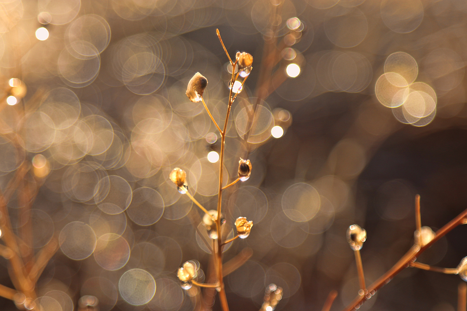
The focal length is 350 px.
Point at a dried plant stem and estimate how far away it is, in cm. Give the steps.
Position in the image: (417, 219)
Edges: (417, 194), (419, 245)
Apparent span = sqrt((419 - 417)**2 + (245 - 194)**2) = 51 px
Actual span ~ 1.0 cm
Depth = focal length * actual span / apparent span = 350 * 1.0 / 51 = 6.9 cm
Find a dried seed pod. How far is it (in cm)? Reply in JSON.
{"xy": [196, 87], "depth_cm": 6.2}
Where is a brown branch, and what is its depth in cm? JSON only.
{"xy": [433, 268], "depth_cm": 6.9}
